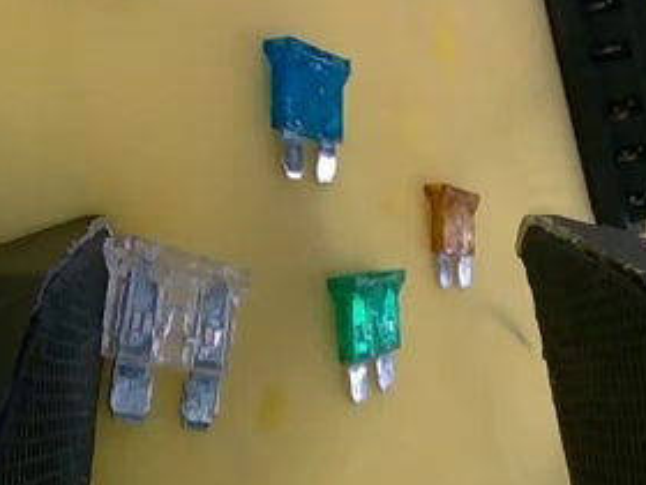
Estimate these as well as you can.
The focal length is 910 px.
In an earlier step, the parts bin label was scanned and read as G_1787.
1. how far between the green fuse at (x=365, y=310) and the blue fuse at (x=305, y=93)
(Unit: inches)
1.4 in
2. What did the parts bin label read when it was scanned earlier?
It read G_1787.
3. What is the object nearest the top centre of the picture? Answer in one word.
Fuse
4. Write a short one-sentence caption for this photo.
Four blade fuses in different colours lie on a yellowish surface between dark gripper fingers.
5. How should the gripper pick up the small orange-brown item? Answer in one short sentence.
Grip it gently by its plastic body so the metal prongs don't get bent.
